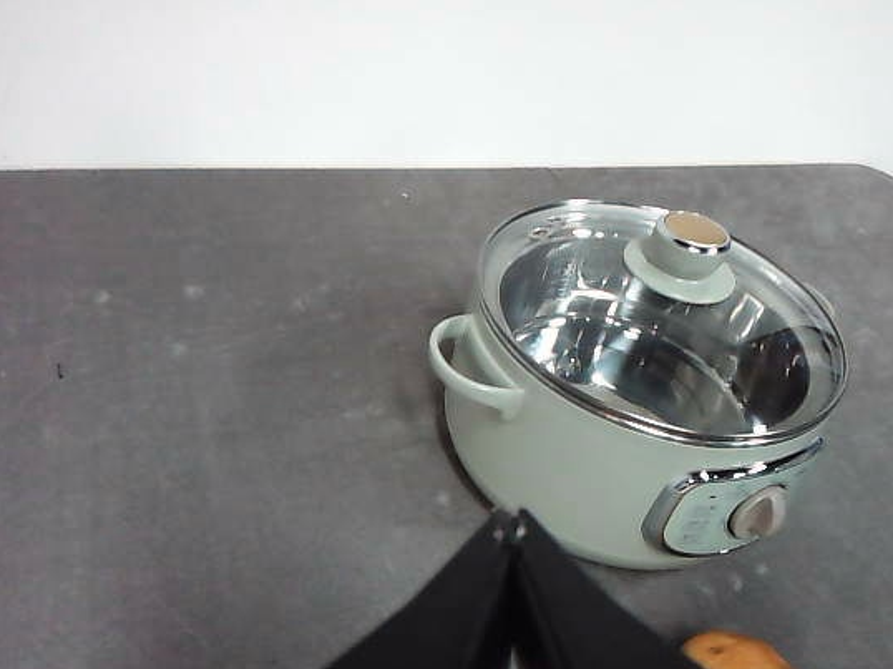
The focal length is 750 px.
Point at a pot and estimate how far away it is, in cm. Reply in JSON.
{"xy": [643, 377], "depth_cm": 58.2}
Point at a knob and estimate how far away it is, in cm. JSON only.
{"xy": [757, 515], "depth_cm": 42.8}
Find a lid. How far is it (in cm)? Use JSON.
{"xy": [595, 322], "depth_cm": 56.6}
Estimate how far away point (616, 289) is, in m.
0.54
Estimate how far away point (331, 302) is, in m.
0.63
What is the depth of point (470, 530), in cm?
48.8
